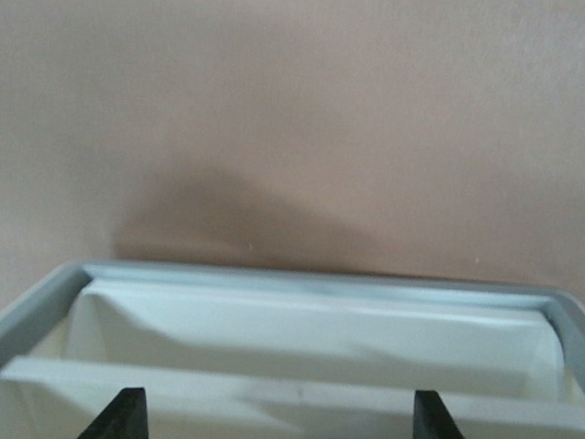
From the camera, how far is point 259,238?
0.26 metres

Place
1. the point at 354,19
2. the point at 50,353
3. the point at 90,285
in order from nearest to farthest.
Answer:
the point at 354,19 < the point at 50,353 < the point at 90,285

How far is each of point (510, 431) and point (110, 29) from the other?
0.25 meters

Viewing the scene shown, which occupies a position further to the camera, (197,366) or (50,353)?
(197,366)

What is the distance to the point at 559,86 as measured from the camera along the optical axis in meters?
0.20

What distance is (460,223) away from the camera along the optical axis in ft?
0.76

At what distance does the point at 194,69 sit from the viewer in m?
0.23

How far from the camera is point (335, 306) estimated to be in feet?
0.78

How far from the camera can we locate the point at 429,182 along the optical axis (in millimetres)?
226

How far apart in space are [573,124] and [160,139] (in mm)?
202

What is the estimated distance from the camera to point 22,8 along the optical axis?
229 mm

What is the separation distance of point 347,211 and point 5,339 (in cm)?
17.2

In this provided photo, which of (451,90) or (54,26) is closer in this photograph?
(451,90)

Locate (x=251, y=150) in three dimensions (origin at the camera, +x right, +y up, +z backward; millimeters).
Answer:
(-21, 35, -236)

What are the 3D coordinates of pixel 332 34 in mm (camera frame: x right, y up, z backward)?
(18, 83, -208)

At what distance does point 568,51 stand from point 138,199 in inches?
8.82

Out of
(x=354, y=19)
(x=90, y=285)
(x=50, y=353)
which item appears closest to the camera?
(x=354, y=19)

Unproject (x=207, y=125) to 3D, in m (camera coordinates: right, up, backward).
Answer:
(-0.043, 0.048, -0.235)

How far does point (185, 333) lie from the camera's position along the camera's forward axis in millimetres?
258

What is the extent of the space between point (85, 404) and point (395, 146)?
0.18 meters

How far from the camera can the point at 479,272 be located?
240mm

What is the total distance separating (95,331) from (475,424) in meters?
0.20
